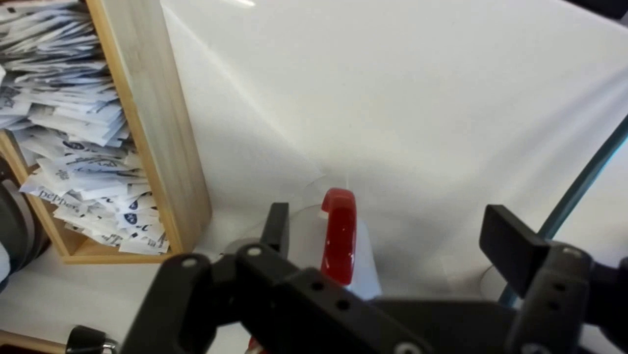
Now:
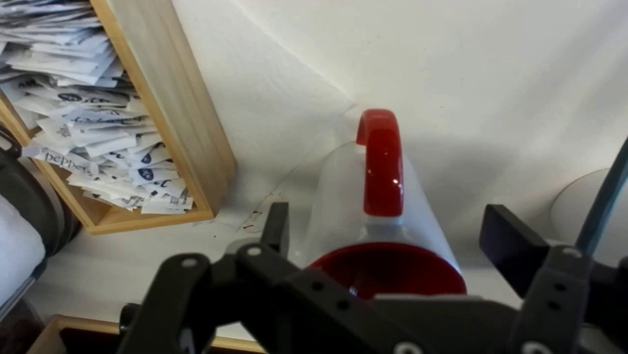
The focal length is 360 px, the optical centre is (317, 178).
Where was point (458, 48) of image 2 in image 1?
[412, 145]
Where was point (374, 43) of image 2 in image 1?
[345, 131]
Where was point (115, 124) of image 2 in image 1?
[112, 175]
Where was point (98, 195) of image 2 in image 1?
[78, 228]
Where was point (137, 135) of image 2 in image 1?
[129, 185]
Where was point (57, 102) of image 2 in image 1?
[61, 148]
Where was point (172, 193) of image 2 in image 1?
[151, 237]
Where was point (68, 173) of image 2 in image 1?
[56, 207]
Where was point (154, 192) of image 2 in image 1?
[134, 234]
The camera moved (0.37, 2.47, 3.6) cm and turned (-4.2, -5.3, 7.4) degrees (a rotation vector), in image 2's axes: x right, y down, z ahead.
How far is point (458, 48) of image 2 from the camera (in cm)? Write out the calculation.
Match in image 1: (412, 145)
Lens distortion: small
Without the rotation = (412, 145) rotated by (4.2, 5.3, -7.4) degrees = (443, 102)
Disparity in y = 102 - 48 = 54 px
Pixels from centre = 102 - 178 = -76 px
Depth = (focal length * move down - pixels from centre * move ahead) / disparity = (360 * 2.47 - (-76) * 3.6) / 54 = (889.2 - (-273.6)) / 54 = 1162.8 / 54 = 21.5 cm
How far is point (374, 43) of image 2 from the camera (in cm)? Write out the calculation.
Match in image 1: (345, 131)
Lens distortion: small
Without the rotation = (345, 131) rotated by (4.2, 5.3, -7.4) degrees = (371, 98)
Disparity in y = 98 - 43 = 55 px
Pixels from centre = 98 - 178 = -80 px
Depth = (focal length * move down - pixels from centre * move ahead) / disparity = (360 * 2.47 - (-80) * 3.6) / 55 = (889.2 - (-288)) / 55 = 1177.2 / 55 = 21.4 cm
